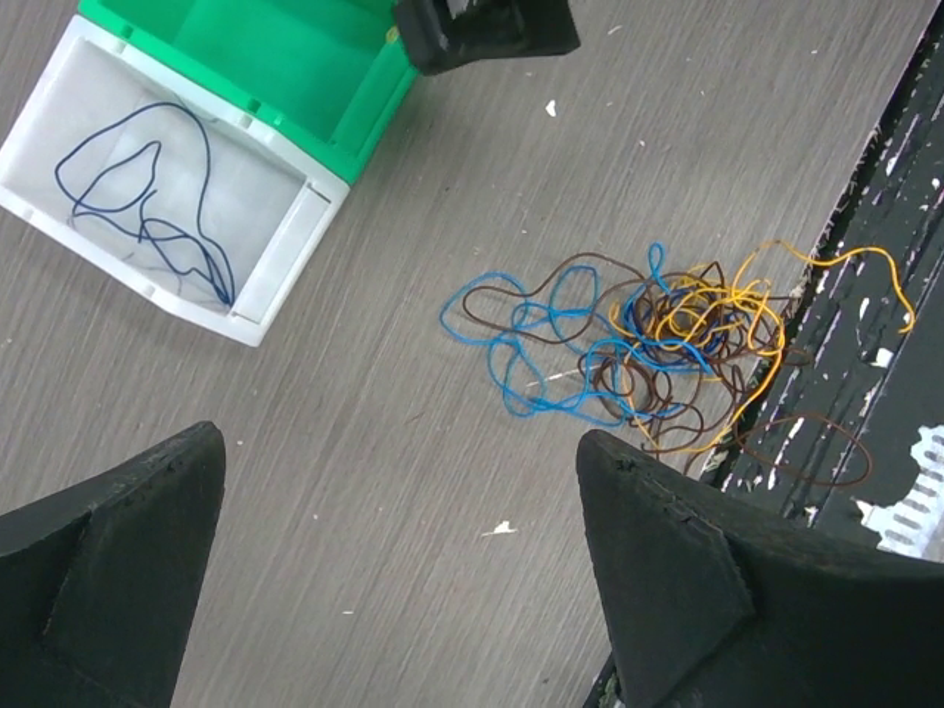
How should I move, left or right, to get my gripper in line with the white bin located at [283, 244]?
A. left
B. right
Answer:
A.
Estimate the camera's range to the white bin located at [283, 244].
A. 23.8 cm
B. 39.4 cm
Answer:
B.
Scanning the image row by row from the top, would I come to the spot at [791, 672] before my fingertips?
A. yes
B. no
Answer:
B.
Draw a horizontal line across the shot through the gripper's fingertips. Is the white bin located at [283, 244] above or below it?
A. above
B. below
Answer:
A.
